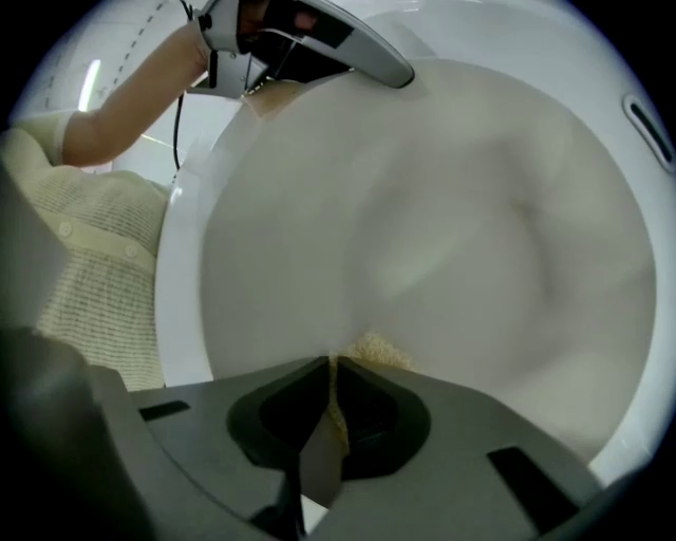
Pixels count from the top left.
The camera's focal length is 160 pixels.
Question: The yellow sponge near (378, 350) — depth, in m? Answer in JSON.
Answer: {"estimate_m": 0.118}

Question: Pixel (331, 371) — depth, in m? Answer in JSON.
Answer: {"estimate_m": 0.105}

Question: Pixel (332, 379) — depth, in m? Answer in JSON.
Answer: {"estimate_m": 0.103}

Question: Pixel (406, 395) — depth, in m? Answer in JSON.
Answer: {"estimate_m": 0.053}

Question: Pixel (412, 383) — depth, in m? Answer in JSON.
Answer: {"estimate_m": 0.065}

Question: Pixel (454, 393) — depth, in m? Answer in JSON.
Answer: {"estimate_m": 0.047}

